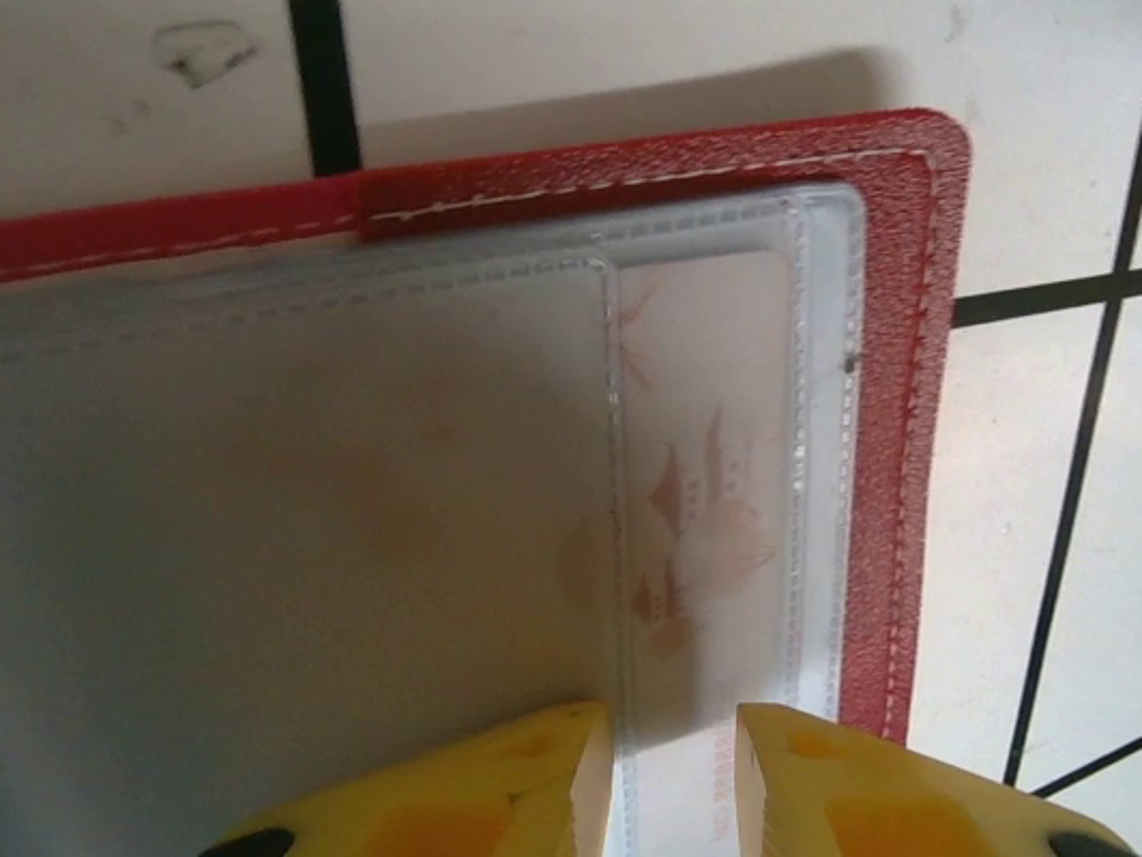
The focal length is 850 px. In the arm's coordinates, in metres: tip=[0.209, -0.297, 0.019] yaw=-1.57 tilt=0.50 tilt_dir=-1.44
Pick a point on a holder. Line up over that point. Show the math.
Holder: at (928, 342)
Going straight down, the gripper lands at: (658, 729)
Gap right in the picture ≈ 0.035 m
Gap up in the picture ≈ 0.040 m
Picture right, in the arm's axes = (cos(yaw), sin(yaw)) = (cos(-1.57), sin(-1.57)) = (0.001, -1.000)
Picture up, in the arm's axes = (-sin(yaw), cos(yaw)) = (1.000, 0.001)
Move = gap right · picture right + gap up · picture up = 0.035 · (0.001, -1.000) + 0.040 · (1.000, 0.001) = (0.040, -0.035) m
New position = tip + move = (0.209, -0.297) + (0.040, -0.035) = (0.249, -0.332) m
Length of the move = √(0.040² + (-0.035)²) = 0.053 m
Lined up already (within 0.02 m)? 0.053 ≥ 0.02, so no
